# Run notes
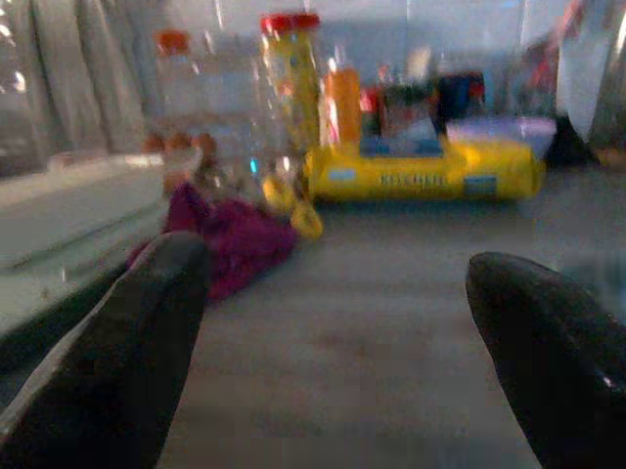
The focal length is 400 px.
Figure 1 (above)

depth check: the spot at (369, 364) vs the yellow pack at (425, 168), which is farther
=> The yellow pack at (425, 168).
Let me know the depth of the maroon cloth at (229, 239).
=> Roughly 304 mm.
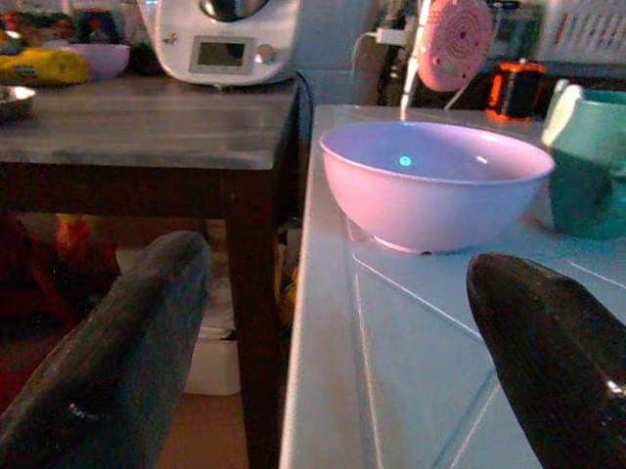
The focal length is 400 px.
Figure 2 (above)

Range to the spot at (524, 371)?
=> Roughly 77 mm.
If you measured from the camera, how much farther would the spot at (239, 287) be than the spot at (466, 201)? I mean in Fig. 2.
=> Roughly 348 mm.
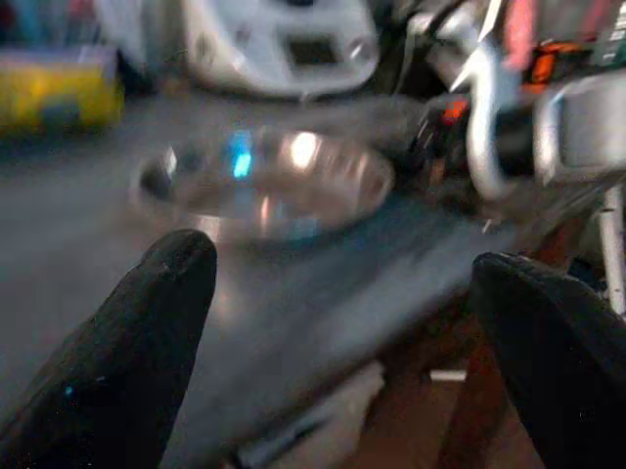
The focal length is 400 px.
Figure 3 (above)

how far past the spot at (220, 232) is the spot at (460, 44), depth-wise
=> Roughly 66 mm.
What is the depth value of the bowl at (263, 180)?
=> Roughly 291 mm.
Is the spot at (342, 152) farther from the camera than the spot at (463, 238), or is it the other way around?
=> The spot at (342, 152).
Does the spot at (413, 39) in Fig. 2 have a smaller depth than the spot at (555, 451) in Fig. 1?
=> No.
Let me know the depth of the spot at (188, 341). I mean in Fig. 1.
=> Roughly 84 mm.
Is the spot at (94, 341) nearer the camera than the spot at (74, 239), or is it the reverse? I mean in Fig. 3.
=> The spot at (94, 341).
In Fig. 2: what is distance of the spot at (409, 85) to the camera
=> Roughly 708 mm.
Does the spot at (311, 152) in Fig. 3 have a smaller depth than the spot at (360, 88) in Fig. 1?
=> Yes.
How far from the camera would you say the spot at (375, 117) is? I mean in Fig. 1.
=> Roughly 595 mm.
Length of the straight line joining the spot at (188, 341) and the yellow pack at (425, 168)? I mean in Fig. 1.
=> Roughly 350 mm.
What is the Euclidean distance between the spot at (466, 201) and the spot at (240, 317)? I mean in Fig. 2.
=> Roughly 442 mm.
